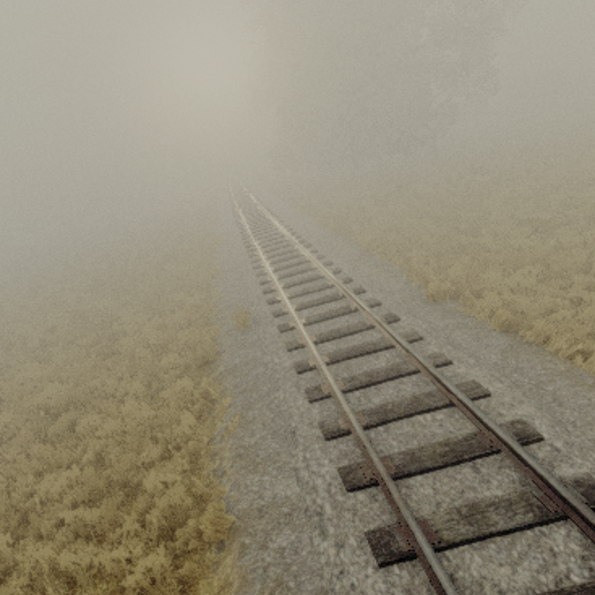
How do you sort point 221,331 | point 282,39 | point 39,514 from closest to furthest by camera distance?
1. point 39,514
2. point 221,331
3. point 282,39

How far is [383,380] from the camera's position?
9120 millimetres

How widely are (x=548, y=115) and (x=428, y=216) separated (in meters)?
34.4

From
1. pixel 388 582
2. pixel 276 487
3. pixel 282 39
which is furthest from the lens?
pixel 282 39

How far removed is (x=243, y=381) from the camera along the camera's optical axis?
1077cm

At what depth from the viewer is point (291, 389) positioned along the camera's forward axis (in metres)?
9.66

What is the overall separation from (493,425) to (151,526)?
191 inches

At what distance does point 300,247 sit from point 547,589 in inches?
628

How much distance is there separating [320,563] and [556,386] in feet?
14.9

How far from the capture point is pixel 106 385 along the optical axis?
41.9 feet

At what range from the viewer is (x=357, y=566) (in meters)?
5.59

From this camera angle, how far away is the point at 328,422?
323 inches

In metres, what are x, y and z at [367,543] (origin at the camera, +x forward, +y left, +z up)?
(5.83, -0.71, -2.66)

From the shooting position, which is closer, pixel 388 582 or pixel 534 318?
pixel 388 582

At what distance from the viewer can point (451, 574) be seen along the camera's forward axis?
5.29m

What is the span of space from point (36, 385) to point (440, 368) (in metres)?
11.3

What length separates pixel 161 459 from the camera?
9250mm

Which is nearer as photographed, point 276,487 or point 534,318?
point 276,487

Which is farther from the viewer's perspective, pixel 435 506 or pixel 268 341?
pixel 268 341
